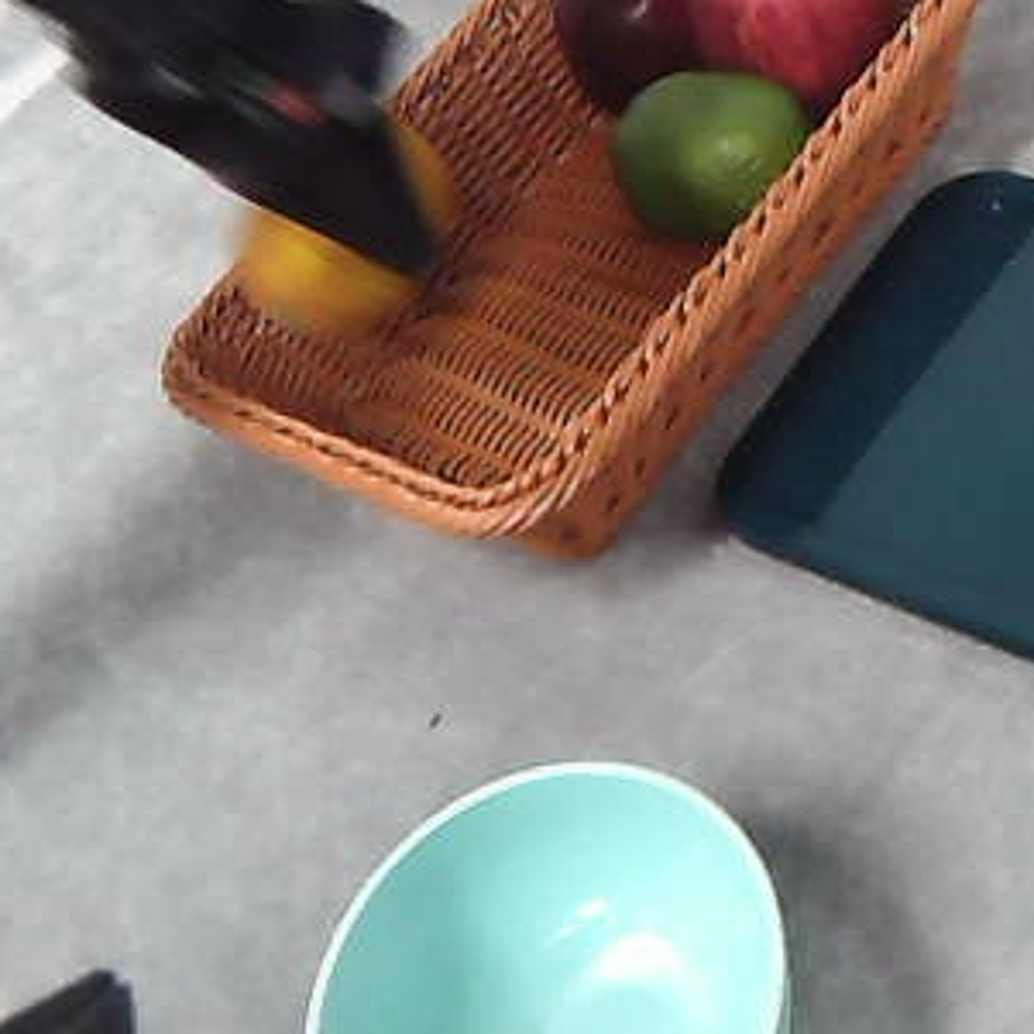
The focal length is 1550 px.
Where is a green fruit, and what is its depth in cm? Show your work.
Location: (709, 135)
Edges: (640, 219), (755, 78)
Span in pixels = √((755 - 640)² + (219 - 78)²) = 182 px
Actual span ≈ 6.0 cm
Depth = focal length × actual span / span in pixels = 1550 × 6.0 / 182 = 51.1 cm
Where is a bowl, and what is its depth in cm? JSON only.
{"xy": [547, 1011], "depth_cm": 41.6}
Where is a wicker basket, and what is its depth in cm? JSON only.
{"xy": [571, 341], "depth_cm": 55.3}
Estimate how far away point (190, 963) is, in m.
0.47
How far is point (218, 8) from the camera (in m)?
0.42
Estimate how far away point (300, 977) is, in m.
0.46
